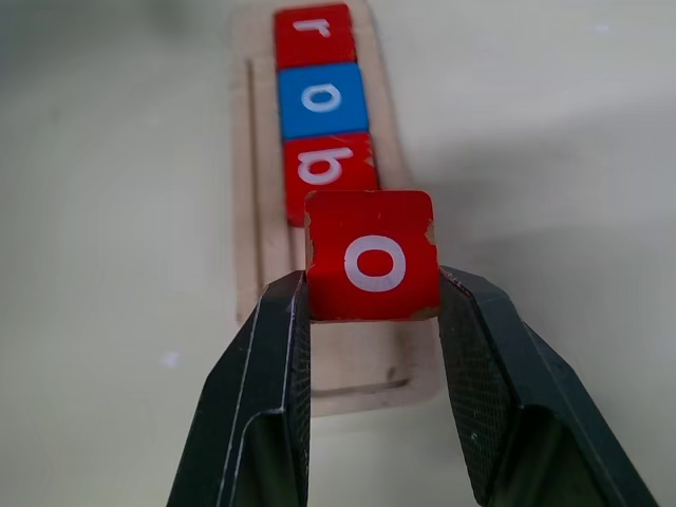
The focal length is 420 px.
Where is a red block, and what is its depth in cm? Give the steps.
Location: (372, 250)
Edge pixels: (307, 257), (436, 254)
Size in the image = √((436 - 307)² + (257 - 254)²) = 129 px
Real size ≈ 3.1 cm
Depth = focal length × real size / size in the image = 420 × 3.1 / 129 = 10.1 cm
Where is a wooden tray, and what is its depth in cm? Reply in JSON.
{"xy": [370, 364], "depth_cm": 12.6}
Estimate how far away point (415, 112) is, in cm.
15.6
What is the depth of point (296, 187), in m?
0.14
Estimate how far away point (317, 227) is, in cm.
10.3
